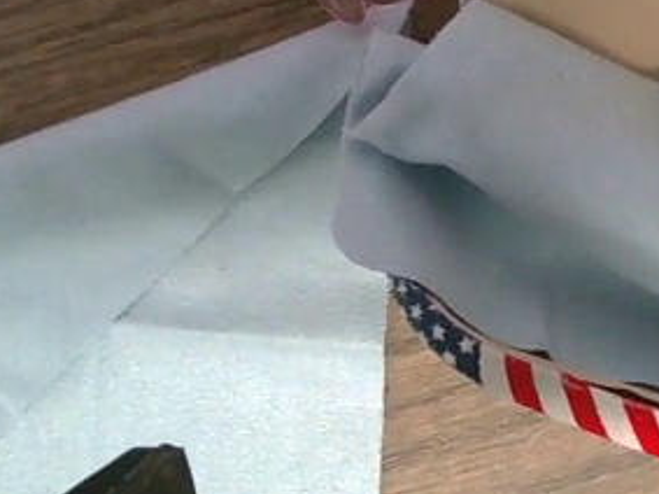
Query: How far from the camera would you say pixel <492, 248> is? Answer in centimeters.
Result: 14.7 centimeters
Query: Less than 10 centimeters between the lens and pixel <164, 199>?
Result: No
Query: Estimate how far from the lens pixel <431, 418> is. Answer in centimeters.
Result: 18.1 centimeters
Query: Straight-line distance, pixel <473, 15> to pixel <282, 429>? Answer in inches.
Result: 3.5 inches
